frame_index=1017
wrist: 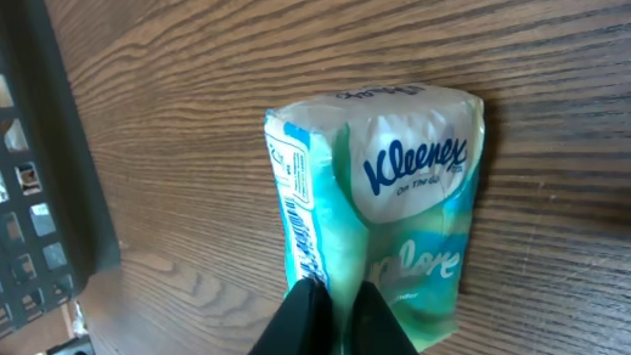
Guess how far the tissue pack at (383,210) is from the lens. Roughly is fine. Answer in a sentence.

The z-distance from the camera to the tissue pack at (383,210) is 3 inches.

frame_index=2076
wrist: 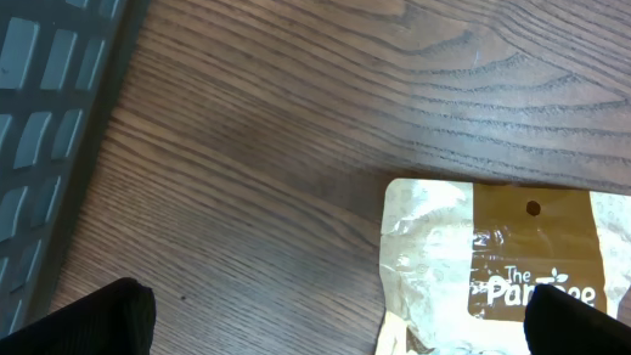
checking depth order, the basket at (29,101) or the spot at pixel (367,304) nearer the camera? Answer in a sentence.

Of the basket at (29,101) and the spot at pixel (367,304), nearest the camera position is the basket at (29,101).

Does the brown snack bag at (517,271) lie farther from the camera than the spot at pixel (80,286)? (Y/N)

N

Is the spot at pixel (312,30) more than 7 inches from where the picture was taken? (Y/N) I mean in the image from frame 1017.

N

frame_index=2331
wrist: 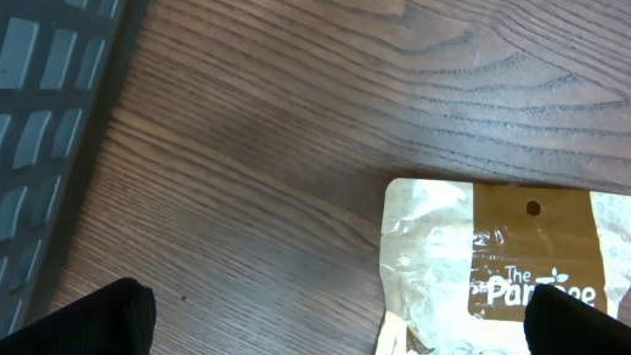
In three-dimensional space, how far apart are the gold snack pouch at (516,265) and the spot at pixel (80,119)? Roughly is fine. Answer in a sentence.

Measured in 3D, the distance from the gold snack pouch at (516,265) to the spot at pixel (80,119) is 9 inches.

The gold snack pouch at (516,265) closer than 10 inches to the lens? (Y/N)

Y

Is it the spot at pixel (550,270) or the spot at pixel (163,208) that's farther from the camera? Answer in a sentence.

Between the spot at pixel (163,208) and the spot at pixel (550,270), the one that lies farther from the camera is the spot at pixel (163,208).

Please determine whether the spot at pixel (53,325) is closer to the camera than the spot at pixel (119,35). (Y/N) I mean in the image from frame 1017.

N

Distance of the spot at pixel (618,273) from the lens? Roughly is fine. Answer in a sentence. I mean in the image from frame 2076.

The spot at pixel (618,273) has a depth from the camera of 8 inches.

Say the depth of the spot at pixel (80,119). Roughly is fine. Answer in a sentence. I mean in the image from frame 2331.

The spot at pixel (80,119) lies at roughly 8 inches from the camera.

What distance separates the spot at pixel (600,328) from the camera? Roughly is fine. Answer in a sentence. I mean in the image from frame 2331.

The spot at pixel (600,328) sits 3 inches from the camera.

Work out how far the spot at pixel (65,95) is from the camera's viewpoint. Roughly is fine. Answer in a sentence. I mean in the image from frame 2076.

The range from the camera to the spot at pixel (65,95) is 7 inches.

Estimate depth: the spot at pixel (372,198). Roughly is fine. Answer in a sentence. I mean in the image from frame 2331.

From where the picture was taken, the spot at pixel (372,198) is about 9 inches away.

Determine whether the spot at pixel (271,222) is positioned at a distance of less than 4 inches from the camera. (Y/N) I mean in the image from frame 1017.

N

